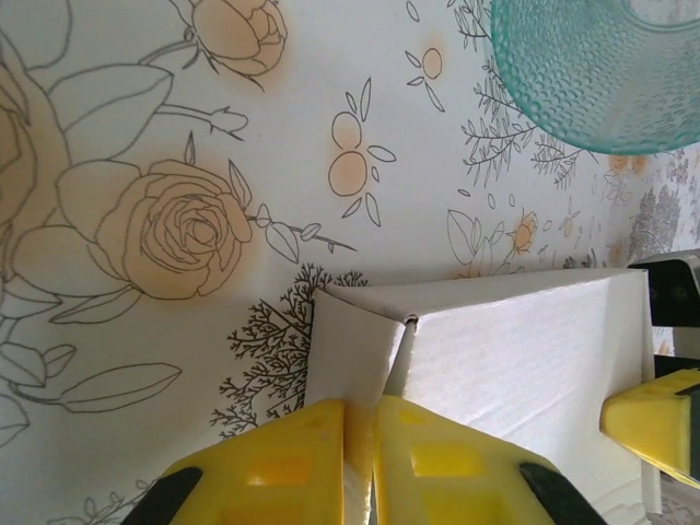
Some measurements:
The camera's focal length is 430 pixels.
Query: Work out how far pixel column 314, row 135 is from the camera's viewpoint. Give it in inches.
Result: Approx. 3.8 inches
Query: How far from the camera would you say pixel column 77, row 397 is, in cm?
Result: Approx. 7.3 centimeters
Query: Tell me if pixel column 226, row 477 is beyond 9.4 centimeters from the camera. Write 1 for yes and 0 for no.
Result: 0
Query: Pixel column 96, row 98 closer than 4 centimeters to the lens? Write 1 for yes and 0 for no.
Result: 0
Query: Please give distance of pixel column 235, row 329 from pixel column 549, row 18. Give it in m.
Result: Approx. 0.154 meters
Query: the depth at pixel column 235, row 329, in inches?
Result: Approx. 3.7 inches
